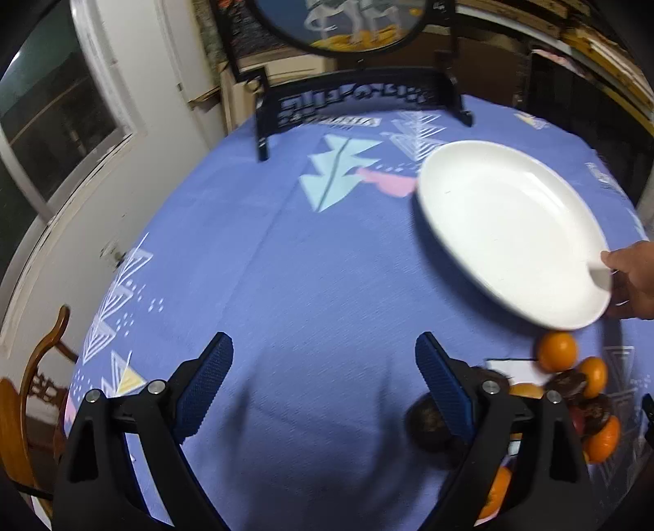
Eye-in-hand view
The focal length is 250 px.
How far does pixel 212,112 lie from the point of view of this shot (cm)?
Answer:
about 113.0 cm
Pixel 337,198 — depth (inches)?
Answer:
about 10.6 in
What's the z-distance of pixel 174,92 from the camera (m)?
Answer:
about 0.850 m
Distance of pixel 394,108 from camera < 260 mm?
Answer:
no
